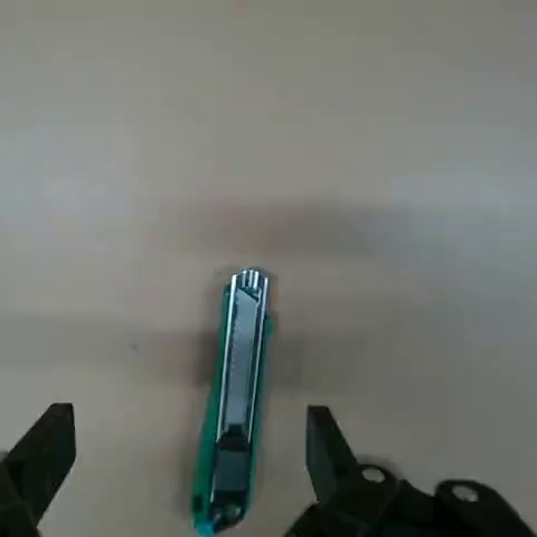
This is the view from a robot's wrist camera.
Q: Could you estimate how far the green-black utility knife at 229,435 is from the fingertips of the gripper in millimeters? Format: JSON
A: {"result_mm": 109}
